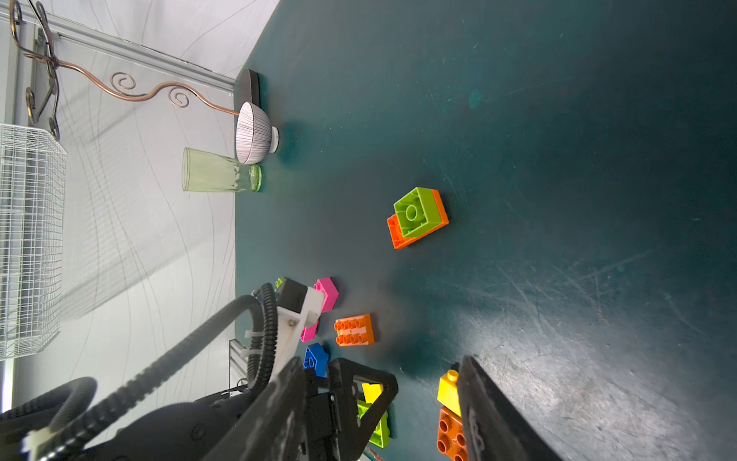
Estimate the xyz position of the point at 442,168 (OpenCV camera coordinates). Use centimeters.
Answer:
(6.3, -5.0, 24.4)

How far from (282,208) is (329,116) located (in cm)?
20.3

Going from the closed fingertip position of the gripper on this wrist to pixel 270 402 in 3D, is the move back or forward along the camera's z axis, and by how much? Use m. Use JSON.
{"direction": "back", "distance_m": 0.017}

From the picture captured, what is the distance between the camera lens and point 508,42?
203 millimetres

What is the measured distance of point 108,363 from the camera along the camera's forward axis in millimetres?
607

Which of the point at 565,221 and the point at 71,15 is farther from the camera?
the point at 71,15

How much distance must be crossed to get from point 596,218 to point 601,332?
0.213ft

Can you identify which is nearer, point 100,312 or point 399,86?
point 399,86

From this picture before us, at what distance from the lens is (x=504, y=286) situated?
0.200m

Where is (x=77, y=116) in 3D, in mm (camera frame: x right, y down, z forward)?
(-688, -232, 594)

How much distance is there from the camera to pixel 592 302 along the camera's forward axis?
6.34 inches

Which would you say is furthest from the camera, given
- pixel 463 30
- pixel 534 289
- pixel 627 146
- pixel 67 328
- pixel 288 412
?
pixel 67 328

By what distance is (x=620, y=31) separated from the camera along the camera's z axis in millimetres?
155

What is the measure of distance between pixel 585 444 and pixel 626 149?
0.559 ft

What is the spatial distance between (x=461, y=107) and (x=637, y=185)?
135 mm

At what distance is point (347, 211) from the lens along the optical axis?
13.85 inches

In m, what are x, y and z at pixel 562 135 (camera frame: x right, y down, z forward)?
(0.126, -0.057, 0.176)

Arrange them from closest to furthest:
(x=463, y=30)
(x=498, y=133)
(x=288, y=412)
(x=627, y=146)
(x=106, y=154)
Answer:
(x=288, y=412), (x=627, y=146), (x=498, y=133), (x=463, y=30), (x=106, y=154)

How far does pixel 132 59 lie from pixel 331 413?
3.038ft

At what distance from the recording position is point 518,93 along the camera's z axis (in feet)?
0.645

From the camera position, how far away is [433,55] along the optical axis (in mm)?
257

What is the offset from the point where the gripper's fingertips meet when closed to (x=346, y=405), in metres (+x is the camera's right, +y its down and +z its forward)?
(-0.023, 0.078, 0.102)

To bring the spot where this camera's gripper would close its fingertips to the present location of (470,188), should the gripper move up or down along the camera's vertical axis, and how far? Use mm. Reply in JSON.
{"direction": "up", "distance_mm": 80}

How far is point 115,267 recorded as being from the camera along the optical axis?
61.8cm

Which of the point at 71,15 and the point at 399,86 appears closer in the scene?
the point at 399,86

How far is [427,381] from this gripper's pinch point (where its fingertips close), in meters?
0.184

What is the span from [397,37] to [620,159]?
9.71 inches
